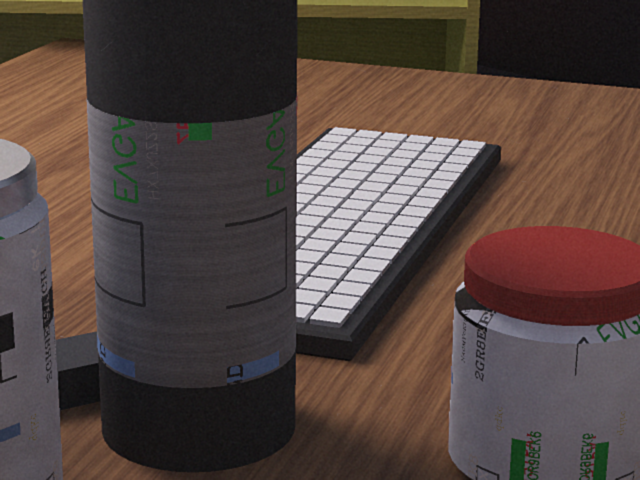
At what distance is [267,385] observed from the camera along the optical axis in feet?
2.134

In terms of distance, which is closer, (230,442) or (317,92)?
(230,442)

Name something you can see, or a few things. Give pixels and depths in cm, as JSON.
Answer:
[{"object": "jar", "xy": [547, 357], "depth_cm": 59.6}]

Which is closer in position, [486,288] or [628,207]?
[486,288]

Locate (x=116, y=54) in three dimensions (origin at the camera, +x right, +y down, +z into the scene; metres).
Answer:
(-0.080, -0.073, 0.595)

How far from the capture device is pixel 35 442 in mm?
588

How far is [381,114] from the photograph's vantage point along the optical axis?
1.193 meters

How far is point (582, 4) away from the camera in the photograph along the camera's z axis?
414.2 cm

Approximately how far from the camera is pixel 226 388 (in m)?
0.638

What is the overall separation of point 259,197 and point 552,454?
6.20 inches

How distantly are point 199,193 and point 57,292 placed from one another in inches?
10.11

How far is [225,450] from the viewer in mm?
648

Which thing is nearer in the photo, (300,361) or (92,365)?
(92,365)

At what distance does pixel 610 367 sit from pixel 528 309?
40 millimetres

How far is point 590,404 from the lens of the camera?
0.602 m

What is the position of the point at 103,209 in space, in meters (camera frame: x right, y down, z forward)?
(-0.090, -0.013, 0.627)

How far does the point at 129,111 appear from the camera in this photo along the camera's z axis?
0.600m

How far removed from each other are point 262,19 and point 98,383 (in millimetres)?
208
